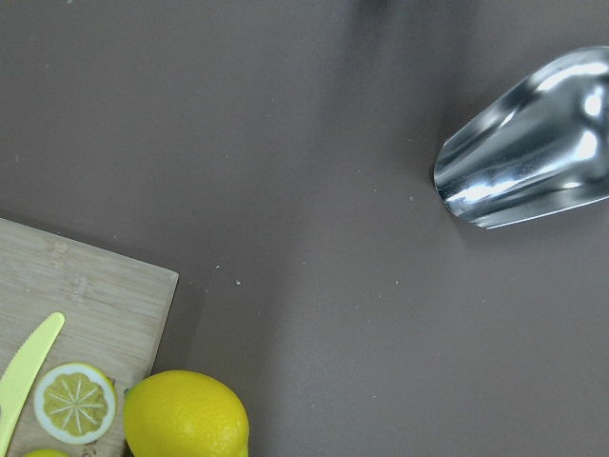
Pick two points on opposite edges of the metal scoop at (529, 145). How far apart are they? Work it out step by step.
Actual span ≈ 9.1 cm
Opposite edges: (514, 87), (547, 214)
Apparent span = sqrt((547 - 514)^2 + (214 - 87)^2) = 131 px
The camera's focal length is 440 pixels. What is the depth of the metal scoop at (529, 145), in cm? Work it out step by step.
Distance from the camera = focal length * actual span / apparent span = 440 * 9.1 / 131 = 30.6 cm
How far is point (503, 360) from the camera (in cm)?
32.8
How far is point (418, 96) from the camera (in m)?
0.326
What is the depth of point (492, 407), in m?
0.329
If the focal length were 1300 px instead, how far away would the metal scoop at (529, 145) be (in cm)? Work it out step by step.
Distance from the camera = focal length * actual span / apparent span = 1300 * 9.1 / 131 = 90.3 cm
